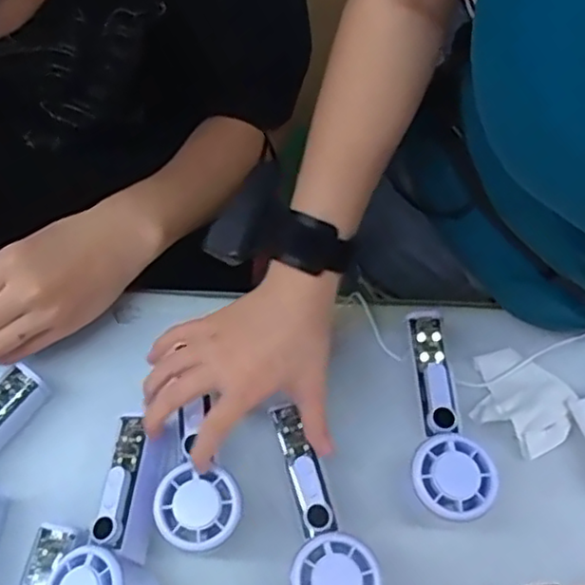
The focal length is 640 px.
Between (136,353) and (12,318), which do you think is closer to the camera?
(12,318)

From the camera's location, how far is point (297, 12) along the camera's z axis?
567 millimetres

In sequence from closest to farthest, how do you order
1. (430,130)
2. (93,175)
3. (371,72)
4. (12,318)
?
(371,72) < (12,318) < (430,130) < (93,175)

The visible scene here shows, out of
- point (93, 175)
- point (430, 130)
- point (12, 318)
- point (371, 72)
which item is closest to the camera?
point (371, 72)

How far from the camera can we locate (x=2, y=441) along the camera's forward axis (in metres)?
0.459

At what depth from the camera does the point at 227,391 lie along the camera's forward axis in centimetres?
41.5

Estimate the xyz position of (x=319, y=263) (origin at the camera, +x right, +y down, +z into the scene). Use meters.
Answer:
(0.017, -0.019, 0.418)

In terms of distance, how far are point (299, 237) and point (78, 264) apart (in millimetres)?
159

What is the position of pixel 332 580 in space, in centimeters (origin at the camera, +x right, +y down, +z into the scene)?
(2.6, 18.5, 41.0)

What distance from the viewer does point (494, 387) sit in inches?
20.56

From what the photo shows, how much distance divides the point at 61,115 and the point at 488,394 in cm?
51.1

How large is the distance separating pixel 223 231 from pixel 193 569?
0.245m

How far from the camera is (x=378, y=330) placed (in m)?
0.535

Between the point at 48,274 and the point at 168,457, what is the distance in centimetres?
15.3

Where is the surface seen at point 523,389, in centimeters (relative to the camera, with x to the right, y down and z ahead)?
(18.0, 7.6, 51.6)

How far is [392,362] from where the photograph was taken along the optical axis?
1.734 feet

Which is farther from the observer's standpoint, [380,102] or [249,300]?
[249,300]

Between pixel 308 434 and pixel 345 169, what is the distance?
187mm

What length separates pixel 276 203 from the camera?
437 mm

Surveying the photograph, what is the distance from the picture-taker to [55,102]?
0.666m

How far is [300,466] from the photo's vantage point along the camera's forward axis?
17.69 inches

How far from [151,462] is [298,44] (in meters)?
0.389

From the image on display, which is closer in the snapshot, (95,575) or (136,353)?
(95,575)
